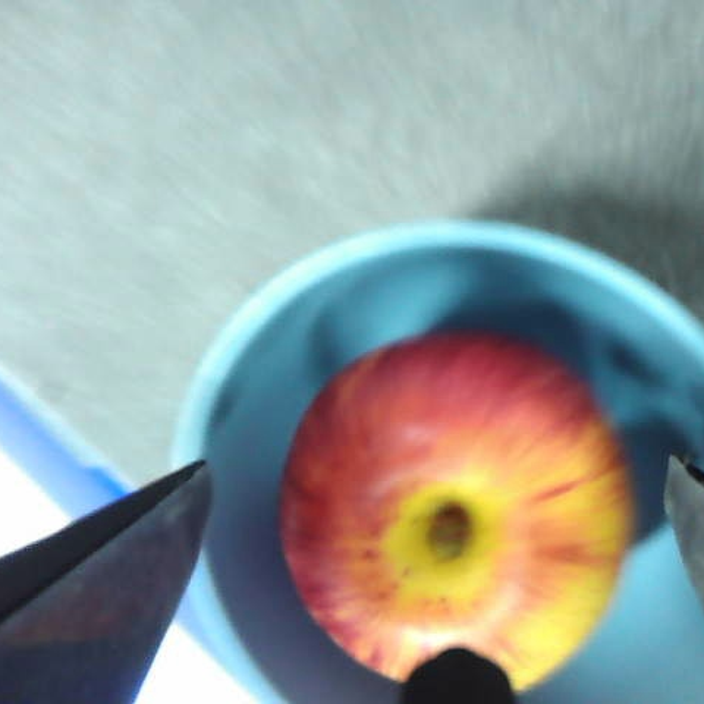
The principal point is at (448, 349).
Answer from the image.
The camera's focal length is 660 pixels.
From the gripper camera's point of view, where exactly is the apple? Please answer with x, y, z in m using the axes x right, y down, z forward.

(0.002, 0.029, 0.125)

